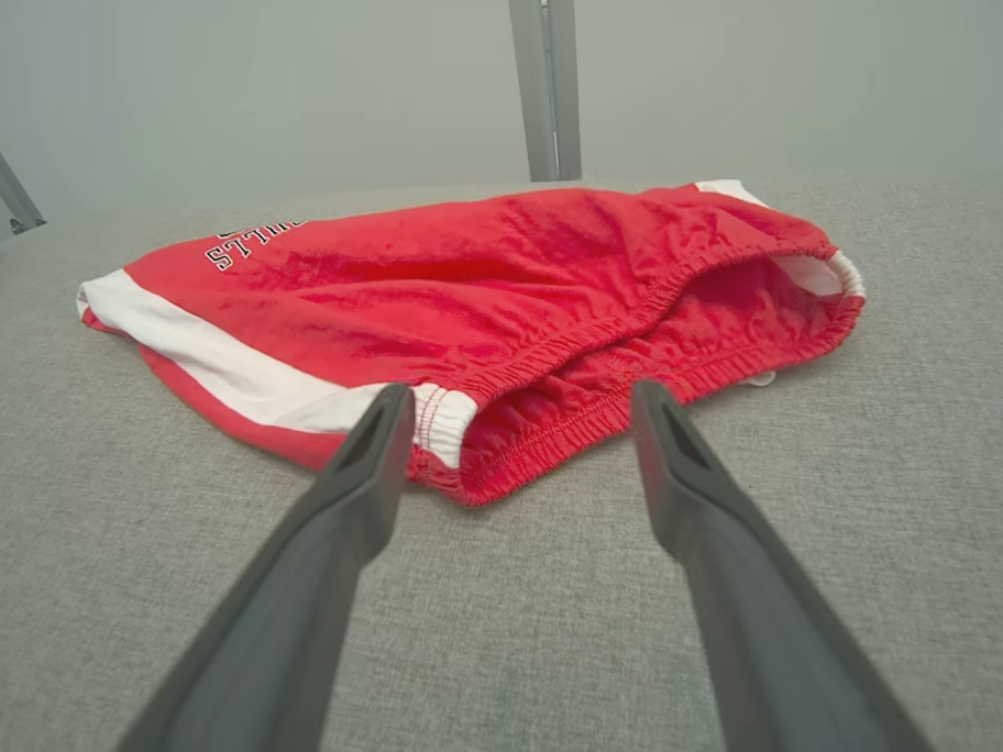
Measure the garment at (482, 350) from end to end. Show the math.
Actual span ≈ 31.2 cm
Edges: (171, 388), (862, 305)
Span in the image = √((862 − 171)² + (388 − 305)²) = 696 px
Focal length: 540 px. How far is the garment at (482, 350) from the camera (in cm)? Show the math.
Distance = focal length × actual span / span in the image = 540 × 31.2 / 696 = 24.2 cm
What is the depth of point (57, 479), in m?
0.236
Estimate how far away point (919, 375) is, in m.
0.212
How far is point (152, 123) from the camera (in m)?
0.833
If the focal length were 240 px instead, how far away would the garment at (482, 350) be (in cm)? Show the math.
Distance = focal length × actual span / span in the image = 240 × 31.2 / 696 = 10.8 cm
